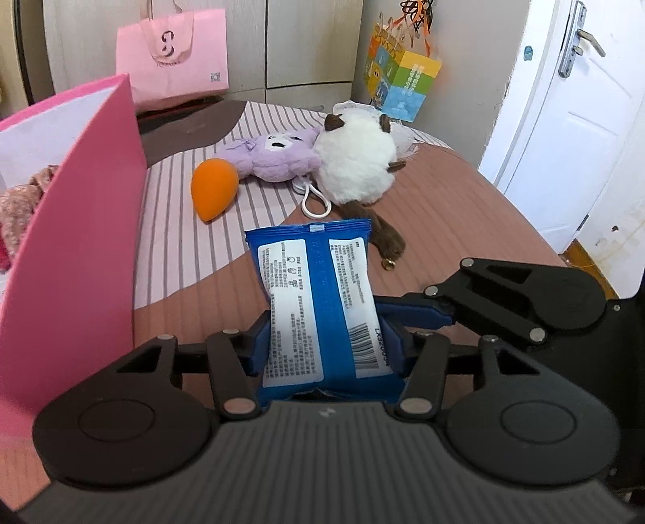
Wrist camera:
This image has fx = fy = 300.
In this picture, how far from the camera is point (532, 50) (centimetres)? 40.5 centimetres
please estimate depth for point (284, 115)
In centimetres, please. 41.7 centimetres
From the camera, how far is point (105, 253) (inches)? 5.4 inches
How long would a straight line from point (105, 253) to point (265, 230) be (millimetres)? 101 millimetres
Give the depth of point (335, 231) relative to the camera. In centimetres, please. 18.6 centimetres
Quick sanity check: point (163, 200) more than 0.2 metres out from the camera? yes
